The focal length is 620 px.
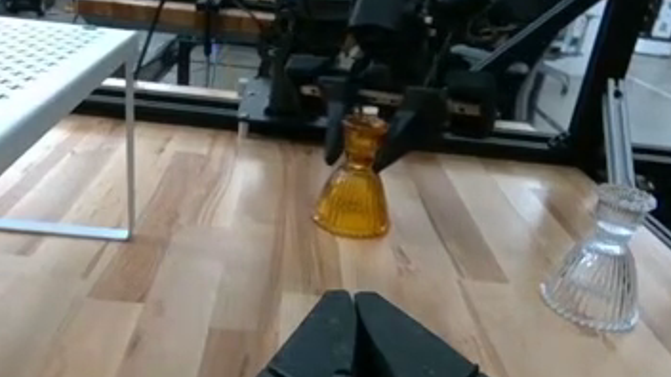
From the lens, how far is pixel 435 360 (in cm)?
7.7

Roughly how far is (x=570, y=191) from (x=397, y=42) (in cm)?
26.5

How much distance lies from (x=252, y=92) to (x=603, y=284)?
50.8 cm

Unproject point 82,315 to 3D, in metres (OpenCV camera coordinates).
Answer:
(-0.150, 0.075, 0.354)

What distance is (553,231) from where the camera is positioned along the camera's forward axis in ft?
1.868

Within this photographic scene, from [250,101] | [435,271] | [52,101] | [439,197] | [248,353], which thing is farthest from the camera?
[250,101]

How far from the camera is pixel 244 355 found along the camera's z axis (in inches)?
13.50

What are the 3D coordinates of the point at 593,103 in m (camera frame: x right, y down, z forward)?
(0.331, -0.108, 0.819)

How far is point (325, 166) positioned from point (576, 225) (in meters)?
0.250

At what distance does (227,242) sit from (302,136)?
293 mm

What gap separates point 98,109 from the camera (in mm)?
698

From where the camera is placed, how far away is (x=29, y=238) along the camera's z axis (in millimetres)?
424

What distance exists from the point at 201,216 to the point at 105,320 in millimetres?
148

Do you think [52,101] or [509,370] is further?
[509,370]

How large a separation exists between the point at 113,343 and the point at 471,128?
602mm

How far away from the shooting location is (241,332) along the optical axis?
14.26 inches

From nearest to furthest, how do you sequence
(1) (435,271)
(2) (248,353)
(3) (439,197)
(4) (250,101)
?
(2) (248,353) < (1) (435,271) < (3) (439,197) < (4) (250,101)

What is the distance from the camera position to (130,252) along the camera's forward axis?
426 millimetres

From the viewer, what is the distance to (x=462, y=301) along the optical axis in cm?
42.6

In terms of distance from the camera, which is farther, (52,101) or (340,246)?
(340,246)

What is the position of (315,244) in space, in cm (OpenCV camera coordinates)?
(-1.6, 4.4, 47.3)

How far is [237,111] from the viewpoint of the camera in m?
0.751

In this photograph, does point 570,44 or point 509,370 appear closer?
point 509,370
